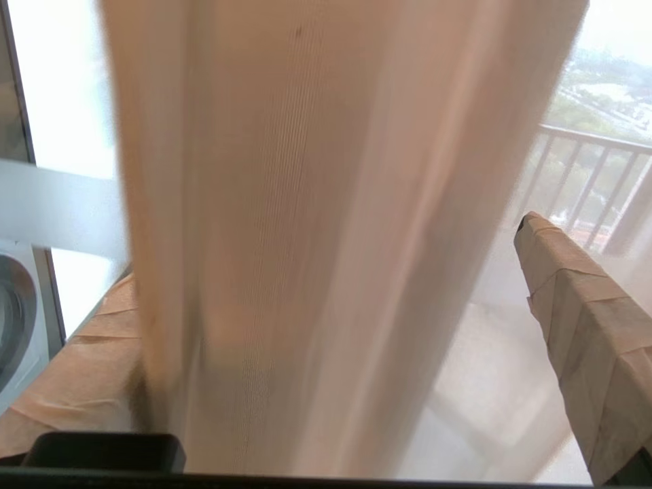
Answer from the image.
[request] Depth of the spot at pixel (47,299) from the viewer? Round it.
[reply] 1.4 meters
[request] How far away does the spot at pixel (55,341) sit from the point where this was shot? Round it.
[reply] 1.5 meters
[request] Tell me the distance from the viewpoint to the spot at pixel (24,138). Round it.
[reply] 1.2 meters
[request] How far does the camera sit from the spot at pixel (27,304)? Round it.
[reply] 1.3 meters
